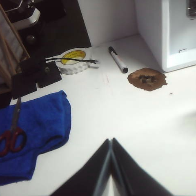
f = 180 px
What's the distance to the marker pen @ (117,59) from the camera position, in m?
That's 0.557 meters.
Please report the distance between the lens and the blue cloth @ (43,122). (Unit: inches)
The blue cloth @ (43,122) sits about 16.6 inches away.
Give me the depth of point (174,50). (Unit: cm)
It's 47.7 centimeters away.
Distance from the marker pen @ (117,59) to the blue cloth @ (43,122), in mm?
That's roughly 283 millimeters.
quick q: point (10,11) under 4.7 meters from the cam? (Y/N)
Y.
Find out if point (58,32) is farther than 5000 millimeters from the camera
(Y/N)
N.
